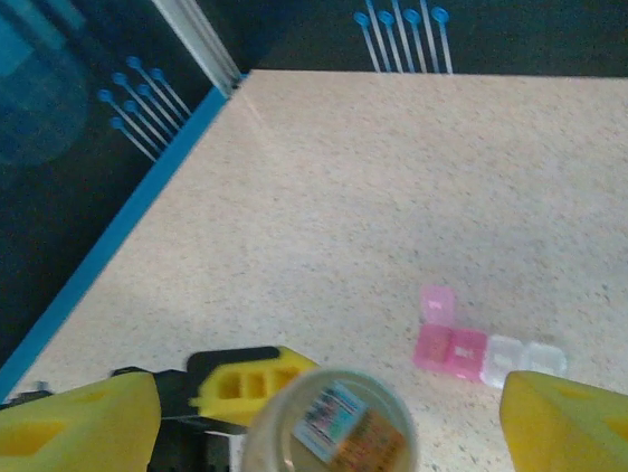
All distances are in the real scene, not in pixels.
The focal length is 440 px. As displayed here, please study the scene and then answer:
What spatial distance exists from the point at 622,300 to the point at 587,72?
0.901 ft

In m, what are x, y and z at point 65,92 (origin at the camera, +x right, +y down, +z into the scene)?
(-0.354, -0.204, 0.622)

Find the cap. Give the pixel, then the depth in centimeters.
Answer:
(329, 431), 11.1 centimeters

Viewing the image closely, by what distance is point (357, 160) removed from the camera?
561mm

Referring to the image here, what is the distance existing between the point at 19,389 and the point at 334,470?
2.089ft

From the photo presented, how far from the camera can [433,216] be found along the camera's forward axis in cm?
47.0

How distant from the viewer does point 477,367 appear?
35.1cm

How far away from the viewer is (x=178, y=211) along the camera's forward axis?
65.2 cm

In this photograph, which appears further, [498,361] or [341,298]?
[341,298]

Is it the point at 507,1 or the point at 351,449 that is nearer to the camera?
the point at 351,449

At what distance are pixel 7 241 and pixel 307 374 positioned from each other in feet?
2.11

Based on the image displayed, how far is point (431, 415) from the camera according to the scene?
0.37 meters

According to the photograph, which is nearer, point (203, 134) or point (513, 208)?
point (513, 208)

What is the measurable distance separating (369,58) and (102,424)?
638 millimetres

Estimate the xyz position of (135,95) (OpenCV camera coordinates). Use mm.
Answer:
(-289, -228, 709)

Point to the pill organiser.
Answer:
(483, 346)

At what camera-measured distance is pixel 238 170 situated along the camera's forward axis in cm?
64.6

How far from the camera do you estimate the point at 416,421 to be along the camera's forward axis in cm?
36.9

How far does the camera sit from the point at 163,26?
721mm
